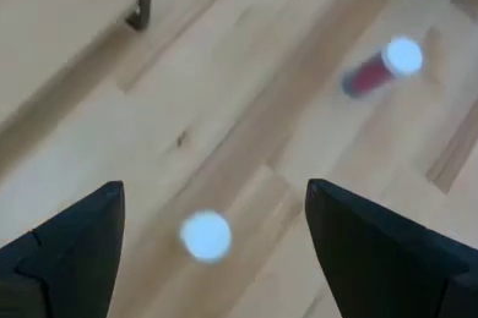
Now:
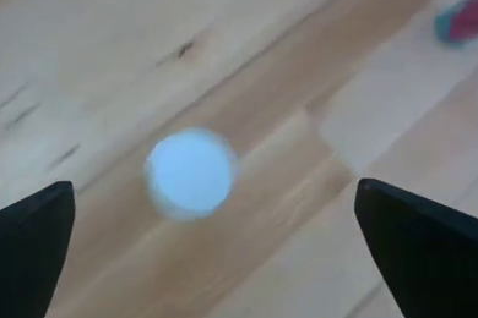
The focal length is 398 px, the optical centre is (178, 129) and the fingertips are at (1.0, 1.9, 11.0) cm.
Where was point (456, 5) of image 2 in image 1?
[356, 66]
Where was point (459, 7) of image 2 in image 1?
[358, 68]
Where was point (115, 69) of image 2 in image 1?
[138, 163]
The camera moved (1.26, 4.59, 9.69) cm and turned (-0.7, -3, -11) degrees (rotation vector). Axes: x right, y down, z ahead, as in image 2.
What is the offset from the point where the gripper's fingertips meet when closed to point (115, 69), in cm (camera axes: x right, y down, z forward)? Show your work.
Same point in image 1: (138, 163)
Lens distortion: small
Corrected for the turn = (138, 163) rotated by (0.7, 3, 11) degrees = (154, 152)
Shift in y = 152 - 69 = 83 px
Pixels from centre = 152 - 129 = 23 px
Depth = (focal length * move down - pixels from centre * move ahead) / shift = (398 * 4.59 - 23 * 9.69) / 83 = (1826.82 - 222.87) / 83 = 1603.95 / 83 = 19.3 cm
Right of the camera = (x - centre x) * depth / focal length = (115 - 178) * 19.3 / 398 = -3.1 cm
Down from the camera = (y - centre y) * depth / focal length = (69 - 129) * 19.3 / 398 = -2.9 cm
From the fingertips = (right, down, depth) - fingertips = (-3.1, -2.9, 19.3) - (1.0, 1.9, 11.0) = (-4.1, -4.8, 8.3) cm
Between the fingers? no
